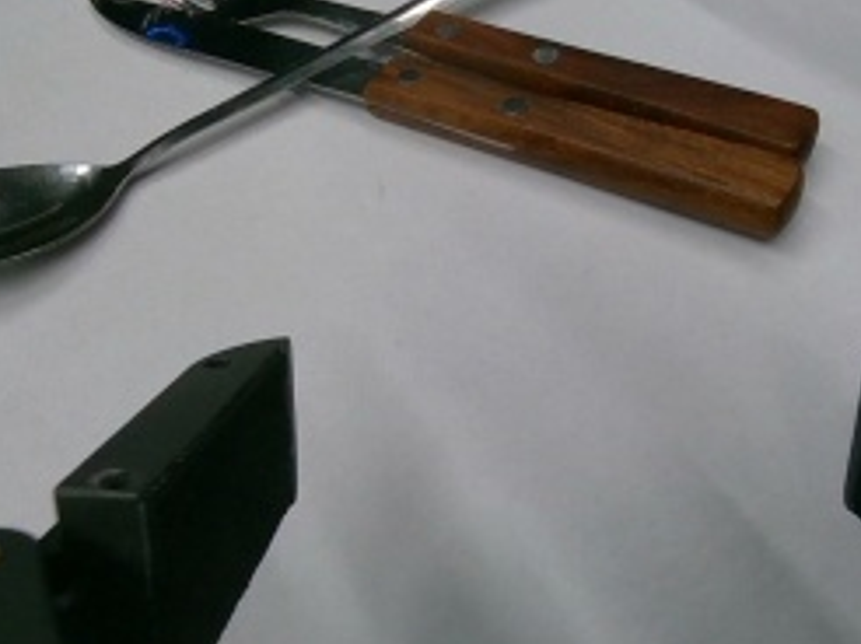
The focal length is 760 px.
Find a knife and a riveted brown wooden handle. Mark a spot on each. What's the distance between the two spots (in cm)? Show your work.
Knife: at (705, 176), depth: about 14.7 cm
Riveted brown wooden handle: at (663, 96), depth: about 16.0 cm
Difference in the image plane: about 2.0 cm
Depth difference = 16.0 - 14.7 = 1.3 cm
Total distance = sqrt(difference in the image plane^2 + depth difference^2) = sqrt(2.0^2 + 1.3^2) = 2.4 cm
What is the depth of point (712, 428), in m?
0.126
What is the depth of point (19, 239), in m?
0.156
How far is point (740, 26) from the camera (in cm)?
18.7
